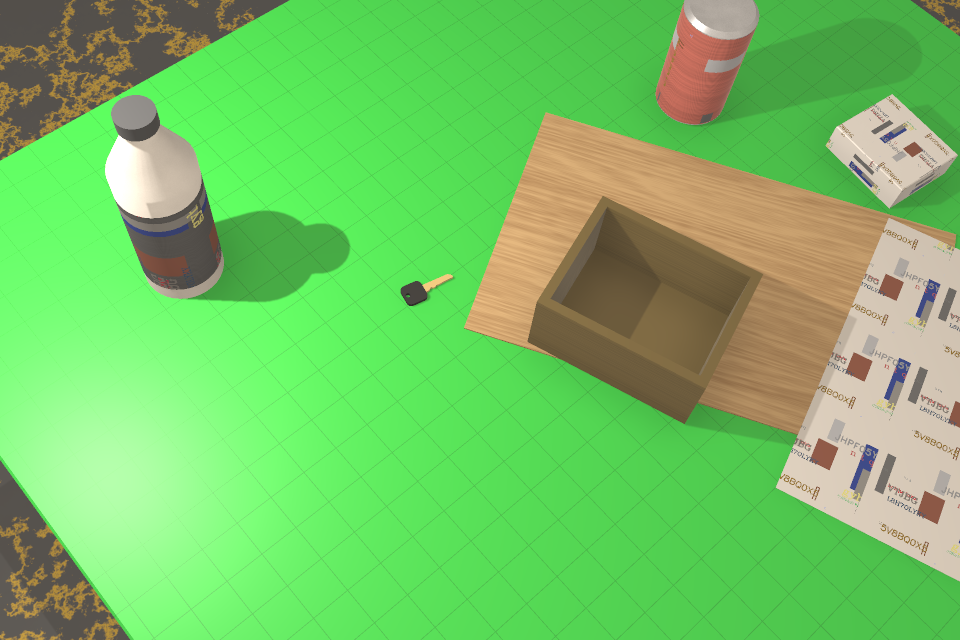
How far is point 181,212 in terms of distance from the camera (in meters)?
0.784

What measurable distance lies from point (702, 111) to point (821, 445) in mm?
329

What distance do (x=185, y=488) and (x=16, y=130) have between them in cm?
149.6

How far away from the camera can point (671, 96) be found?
3.233 feet

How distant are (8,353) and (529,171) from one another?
0.466 m

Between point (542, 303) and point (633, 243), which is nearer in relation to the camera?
point (542, 303)

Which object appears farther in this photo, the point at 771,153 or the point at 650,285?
the point at 771,153

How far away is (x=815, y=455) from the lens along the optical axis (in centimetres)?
85.1

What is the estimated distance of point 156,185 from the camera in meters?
0.754

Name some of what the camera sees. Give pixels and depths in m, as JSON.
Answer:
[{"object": "can", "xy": [705, 58], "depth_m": 0.927}, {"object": "bottle", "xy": [163, 202], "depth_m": 0.764}]

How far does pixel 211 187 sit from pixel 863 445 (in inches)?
23.31

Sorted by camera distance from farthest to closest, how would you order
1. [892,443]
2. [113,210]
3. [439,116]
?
[439,116] → [113,210] → [892,443]

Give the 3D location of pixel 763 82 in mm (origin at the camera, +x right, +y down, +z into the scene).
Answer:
(277, -232, 1040)

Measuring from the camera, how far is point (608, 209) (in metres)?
0.874

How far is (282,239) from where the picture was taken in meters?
0.915

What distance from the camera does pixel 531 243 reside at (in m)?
0.930

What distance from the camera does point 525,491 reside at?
32.33 inches

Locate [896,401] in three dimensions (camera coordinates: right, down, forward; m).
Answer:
(0.344, 0.067, 0.880)
